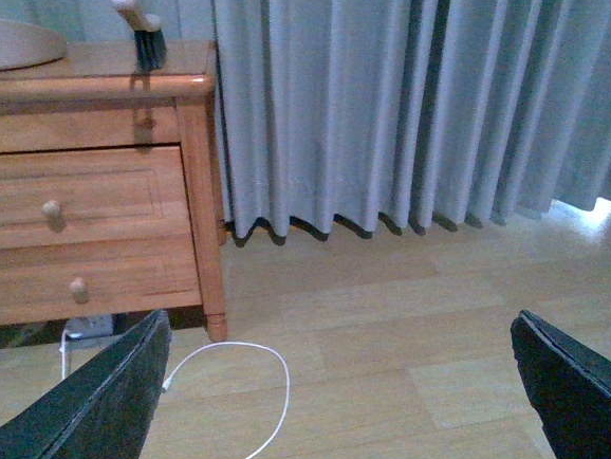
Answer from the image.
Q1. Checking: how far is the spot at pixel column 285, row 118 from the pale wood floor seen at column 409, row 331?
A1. about 0.523 m

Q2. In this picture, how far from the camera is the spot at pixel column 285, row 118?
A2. about 0.905 m

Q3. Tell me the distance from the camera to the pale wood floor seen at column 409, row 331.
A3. about 0.887 m

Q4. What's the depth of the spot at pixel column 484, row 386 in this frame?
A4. about 0.765 m

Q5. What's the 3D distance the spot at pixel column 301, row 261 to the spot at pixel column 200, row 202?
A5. about 0.485 m

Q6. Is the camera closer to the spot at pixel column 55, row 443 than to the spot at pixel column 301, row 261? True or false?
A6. true

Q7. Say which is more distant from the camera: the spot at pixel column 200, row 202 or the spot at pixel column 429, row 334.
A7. the spot at pixel column 429, row 334

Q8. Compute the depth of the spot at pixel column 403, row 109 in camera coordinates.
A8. about 0.956 m

